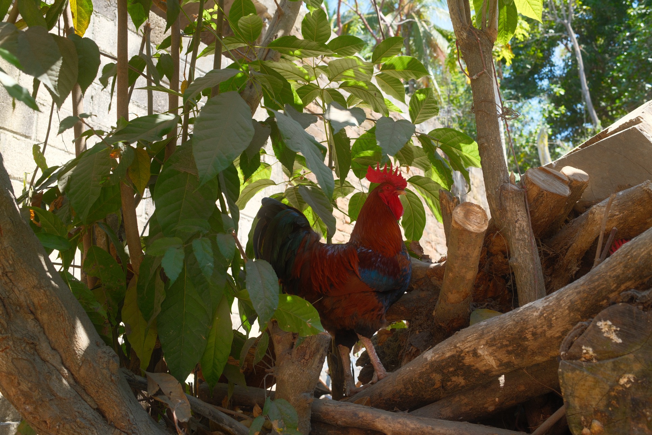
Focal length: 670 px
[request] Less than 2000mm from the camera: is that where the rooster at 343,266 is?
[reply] Yes
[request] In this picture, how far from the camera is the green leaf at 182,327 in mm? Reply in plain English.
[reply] The green leaf at 182,327 sits 958mm from the camera.
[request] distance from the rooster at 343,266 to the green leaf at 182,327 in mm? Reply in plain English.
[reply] The 3D distance between the rooster at 343,266 and the green leaf at 182,327 comes to 480mm.
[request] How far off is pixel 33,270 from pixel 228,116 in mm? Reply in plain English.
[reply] A straight line from pixel 228,116 to pixel 33,270 would be 323mm long.
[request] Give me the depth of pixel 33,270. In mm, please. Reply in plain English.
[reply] The distance from the camera to pixel 33,270 comes out to 859mm.
